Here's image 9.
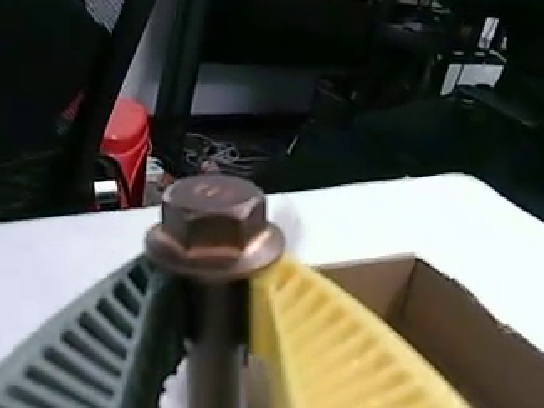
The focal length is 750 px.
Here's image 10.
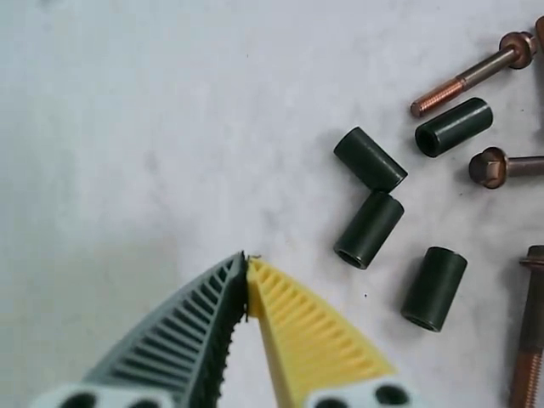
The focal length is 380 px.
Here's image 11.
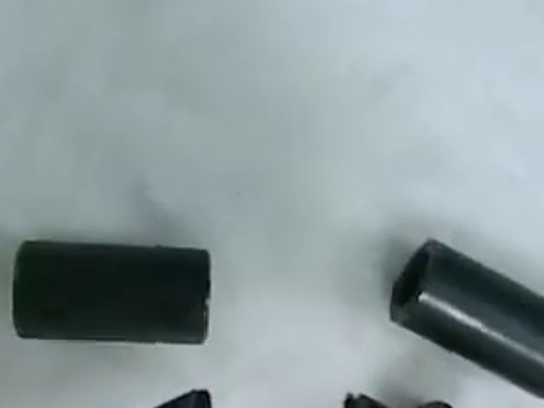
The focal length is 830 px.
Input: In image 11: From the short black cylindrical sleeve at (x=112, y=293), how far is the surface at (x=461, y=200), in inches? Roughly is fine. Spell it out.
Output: Three inches.
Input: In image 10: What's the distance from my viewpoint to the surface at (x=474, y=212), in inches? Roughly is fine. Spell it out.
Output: Seven inches.
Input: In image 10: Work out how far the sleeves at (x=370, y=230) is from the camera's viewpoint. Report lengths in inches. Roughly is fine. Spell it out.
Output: Seven inches.
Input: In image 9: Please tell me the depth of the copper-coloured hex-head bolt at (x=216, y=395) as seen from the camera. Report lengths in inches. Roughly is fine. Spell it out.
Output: Five inches.
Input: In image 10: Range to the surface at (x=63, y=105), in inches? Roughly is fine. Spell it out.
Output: Eight inches.
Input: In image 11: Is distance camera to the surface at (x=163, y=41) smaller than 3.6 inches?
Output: No.
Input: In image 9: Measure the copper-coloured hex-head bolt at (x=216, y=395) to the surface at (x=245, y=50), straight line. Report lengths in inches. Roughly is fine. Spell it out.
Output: Seventy-nine inches.
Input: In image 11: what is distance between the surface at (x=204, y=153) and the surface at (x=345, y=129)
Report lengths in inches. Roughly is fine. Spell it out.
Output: One inch.
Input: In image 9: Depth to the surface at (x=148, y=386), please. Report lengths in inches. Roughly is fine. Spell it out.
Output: Four inches.
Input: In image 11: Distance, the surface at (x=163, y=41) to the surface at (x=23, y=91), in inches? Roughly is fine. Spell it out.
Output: One inch.
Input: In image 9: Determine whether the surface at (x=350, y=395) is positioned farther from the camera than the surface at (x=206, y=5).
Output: No.
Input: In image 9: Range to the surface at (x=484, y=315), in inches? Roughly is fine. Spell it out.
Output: Seventeen inches.
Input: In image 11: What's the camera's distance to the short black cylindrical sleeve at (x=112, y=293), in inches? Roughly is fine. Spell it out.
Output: Six inches.
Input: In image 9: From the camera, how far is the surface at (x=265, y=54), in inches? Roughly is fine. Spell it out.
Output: Eighty-three inches.
